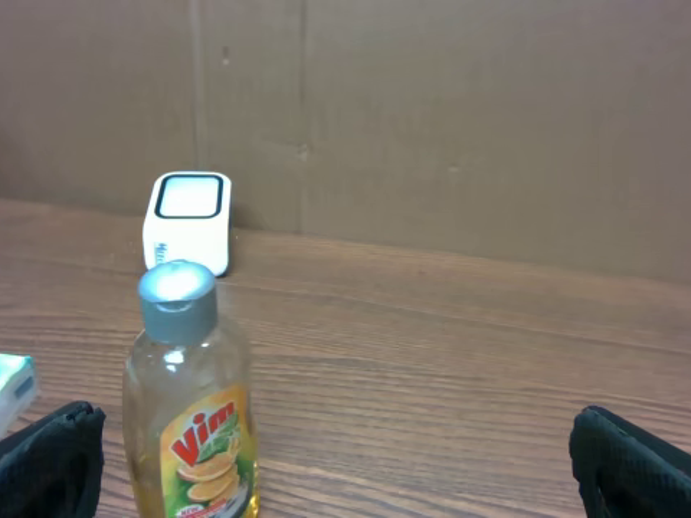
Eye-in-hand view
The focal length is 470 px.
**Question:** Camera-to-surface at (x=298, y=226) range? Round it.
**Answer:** Its depth is about 65 cm.

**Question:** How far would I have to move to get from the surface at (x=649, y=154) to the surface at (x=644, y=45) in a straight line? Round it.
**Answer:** They're about 12 cm apart.

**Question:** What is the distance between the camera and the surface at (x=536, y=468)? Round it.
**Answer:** Estimated at 31 cm.

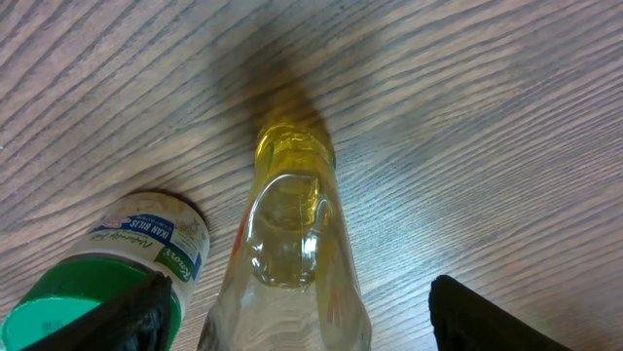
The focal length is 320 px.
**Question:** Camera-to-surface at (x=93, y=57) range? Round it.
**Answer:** Its depth is about 16 cm.

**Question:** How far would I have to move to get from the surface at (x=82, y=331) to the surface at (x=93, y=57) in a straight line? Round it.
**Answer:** They're about 15 cm apart.

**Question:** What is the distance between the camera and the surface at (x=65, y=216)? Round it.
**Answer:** Estimated at 20 cm.

